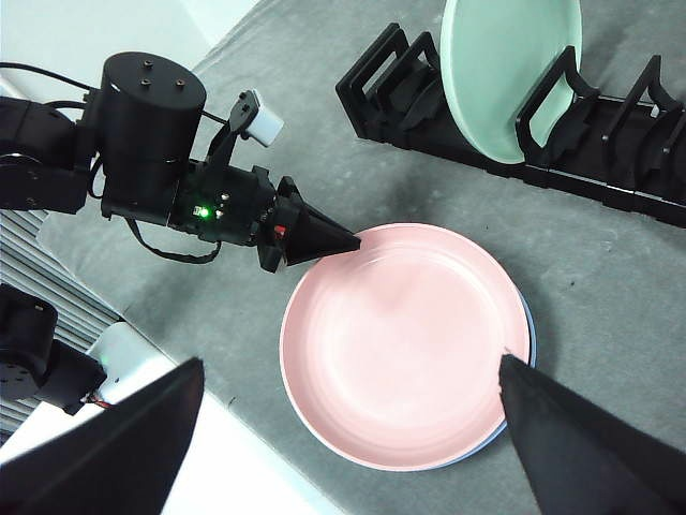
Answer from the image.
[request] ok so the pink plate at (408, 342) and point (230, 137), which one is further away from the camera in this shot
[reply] the pink plate at (408, 342)
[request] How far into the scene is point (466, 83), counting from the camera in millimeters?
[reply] 409 millimetres
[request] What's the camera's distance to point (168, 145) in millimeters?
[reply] 326 millimetres
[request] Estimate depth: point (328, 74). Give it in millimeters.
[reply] 725 millimetres
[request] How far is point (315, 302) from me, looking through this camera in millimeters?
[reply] 455 millimetres
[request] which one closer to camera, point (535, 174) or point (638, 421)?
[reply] point (638, 421)
